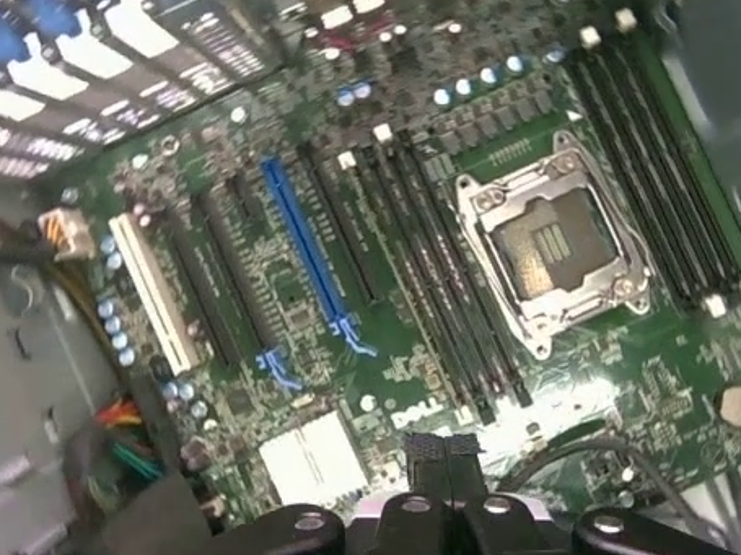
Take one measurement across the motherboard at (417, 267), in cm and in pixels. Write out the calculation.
Real span ≈ 31.0 cm
Edge pixels: (150, 382), (699, 147)
Span in pixels = sqrt((699 - 150)^2 + (382 - 147)^2) = 597 px
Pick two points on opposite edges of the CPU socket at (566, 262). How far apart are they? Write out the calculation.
Real span ≈ 8.3 cm
Edge pixels: (521, 169), (592, 316)
Span in pixels = sqrt((592 - 521)^2 + (316 - 169)^2) = 163 px
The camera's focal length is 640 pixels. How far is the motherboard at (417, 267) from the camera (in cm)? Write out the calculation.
Depth = focal length * real span / span in pixels = 640 * 31.0 / 597 = 33.2 cm
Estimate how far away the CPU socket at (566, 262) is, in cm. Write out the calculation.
Depth = focal length * real span / span in pixels = 640 * 8.3 / 163 = 32.6 cm
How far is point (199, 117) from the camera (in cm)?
34.1
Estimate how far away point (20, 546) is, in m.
0.232
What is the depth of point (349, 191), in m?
0.335
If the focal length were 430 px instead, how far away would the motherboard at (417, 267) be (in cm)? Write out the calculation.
Depth = focal length * real span / span in pixels = 430 * 31.0 / 597 = 22.3 cm
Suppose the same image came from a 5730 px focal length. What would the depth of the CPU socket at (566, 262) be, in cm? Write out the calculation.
Depth = focal length * real span / span in pixels = 5730 * 8.3 / 163 = 291.8 cm
